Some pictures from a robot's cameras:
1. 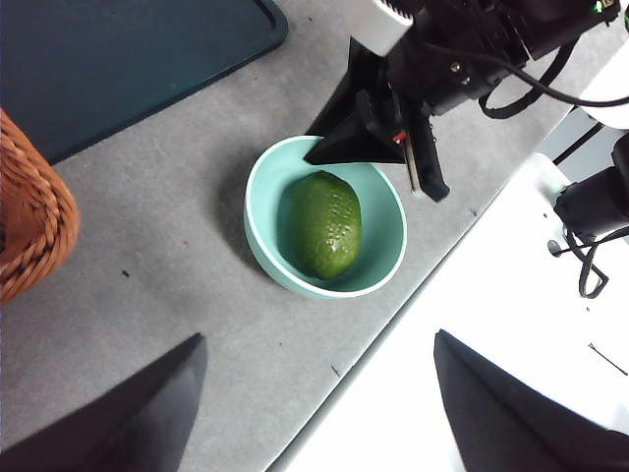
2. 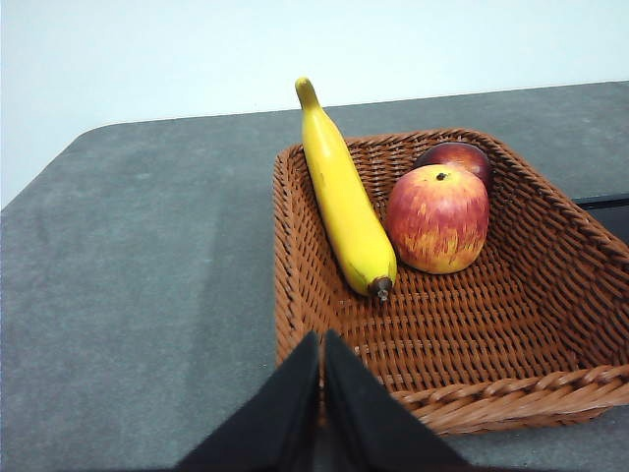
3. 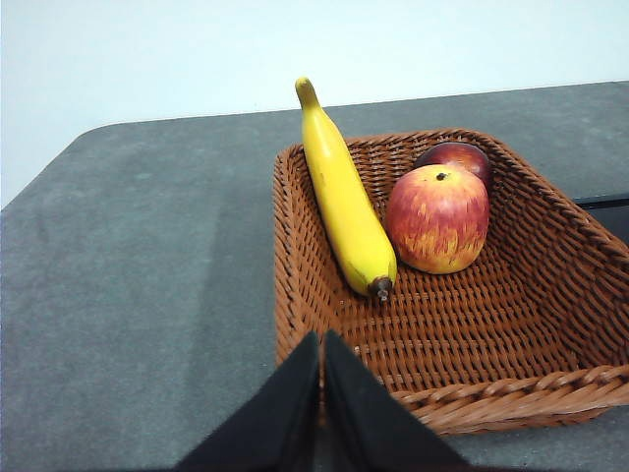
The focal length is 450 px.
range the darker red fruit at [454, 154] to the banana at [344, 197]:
9 centimeters
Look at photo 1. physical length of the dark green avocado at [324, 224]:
8 centimeters
